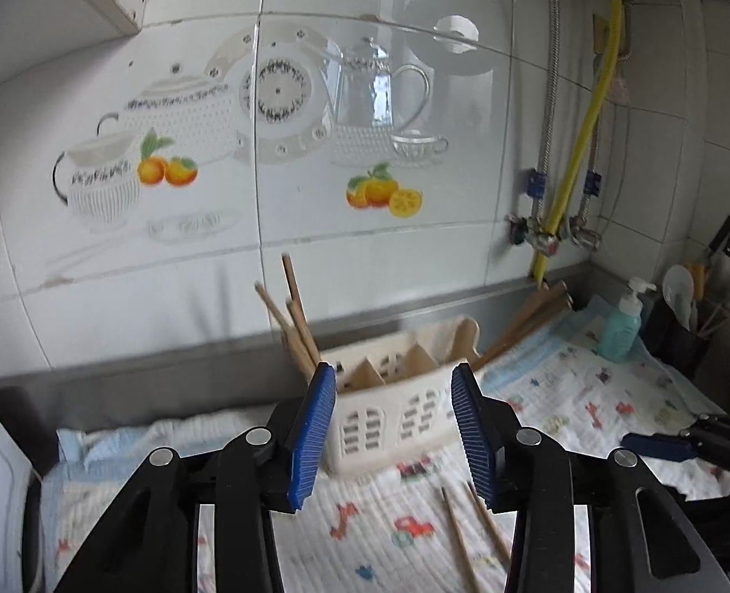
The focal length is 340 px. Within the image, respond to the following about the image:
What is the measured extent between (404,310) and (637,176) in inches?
21.18

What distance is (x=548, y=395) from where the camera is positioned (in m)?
0.45

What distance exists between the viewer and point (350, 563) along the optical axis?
0.25 metres

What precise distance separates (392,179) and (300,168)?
111 millimetres

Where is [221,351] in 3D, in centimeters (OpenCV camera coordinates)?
(-16.8, 6.5, 36.7)

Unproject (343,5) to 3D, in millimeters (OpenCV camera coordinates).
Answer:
(-31, -304, 258)

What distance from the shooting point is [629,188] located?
0.50 m

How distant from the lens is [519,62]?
358 mm

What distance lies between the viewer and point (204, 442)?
36.0 centimetres

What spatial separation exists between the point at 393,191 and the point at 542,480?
368mm

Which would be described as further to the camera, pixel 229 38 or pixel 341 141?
pixel 341 141

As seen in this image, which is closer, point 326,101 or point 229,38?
point 229,38

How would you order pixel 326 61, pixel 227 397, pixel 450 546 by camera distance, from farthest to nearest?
pixel 227 397 → pixel 326 61 → pixel 450 546

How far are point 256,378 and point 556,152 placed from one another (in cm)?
56.6

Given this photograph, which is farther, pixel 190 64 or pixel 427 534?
pixel 427 534

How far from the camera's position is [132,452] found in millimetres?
325

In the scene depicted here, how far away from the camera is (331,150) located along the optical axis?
0.34 m

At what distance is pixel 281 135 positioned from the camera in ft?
1.01

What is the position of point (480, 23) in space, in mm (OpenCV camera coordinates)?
(141, -353, 313)

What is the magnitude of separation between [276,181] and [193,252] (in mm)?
116

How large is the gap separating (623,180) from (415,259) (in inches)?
19.23

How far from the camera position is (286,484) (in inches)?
2.68

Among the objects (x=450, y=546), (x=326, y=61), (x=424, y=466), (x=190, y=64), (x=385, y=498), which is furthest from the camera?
(x=424, y=466)
